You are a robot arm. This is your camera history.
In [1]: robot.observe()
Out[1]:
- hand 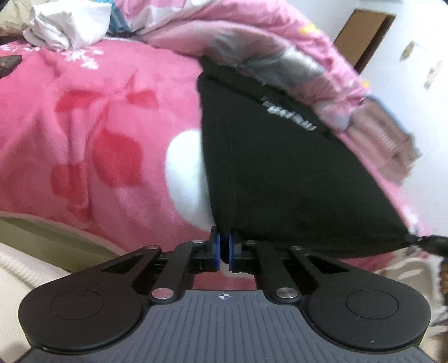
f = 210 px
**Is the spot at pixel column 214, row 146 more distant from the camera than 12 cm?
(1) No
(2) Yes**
2

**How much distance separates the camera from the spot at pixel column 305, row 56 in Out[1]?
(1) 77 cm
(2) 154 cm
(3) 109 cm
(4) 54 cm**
4

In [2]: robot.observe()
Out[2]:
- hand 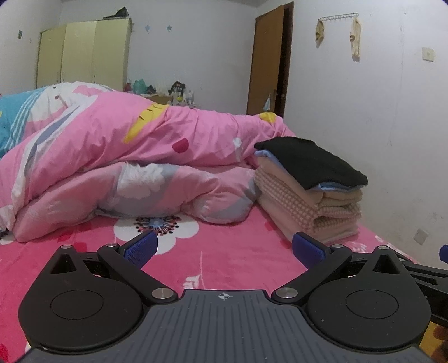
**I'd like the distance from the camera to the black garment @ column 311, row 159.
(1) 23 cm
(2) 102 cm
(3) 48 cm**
3

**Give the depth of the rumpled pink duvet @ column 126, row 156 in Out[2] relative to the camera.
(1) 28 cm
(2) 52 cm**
2

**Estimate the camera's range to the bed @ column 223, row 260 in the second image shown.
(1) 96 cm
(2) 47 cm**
2

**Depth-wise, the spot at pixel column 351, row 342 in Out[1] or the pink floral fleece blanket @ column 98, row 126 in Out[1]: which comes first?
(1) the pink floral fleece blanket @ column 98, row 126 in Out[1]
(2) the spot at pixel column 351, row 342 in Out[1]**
2

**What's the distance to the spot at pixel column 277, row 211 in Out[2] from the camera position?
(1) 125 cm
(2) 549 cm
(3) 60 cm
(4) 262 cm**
3

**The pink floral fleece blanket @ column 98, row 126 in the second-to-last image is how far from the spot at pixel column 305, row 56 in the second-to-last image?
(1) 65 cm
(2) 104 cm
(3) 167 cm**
1

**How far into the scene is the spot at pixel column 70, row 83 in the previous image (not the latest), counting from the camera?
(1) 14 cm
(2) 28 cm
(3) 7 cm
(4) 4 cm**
1

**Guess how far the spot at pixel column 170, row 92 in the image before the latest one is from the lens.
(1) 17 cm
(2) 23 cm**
2

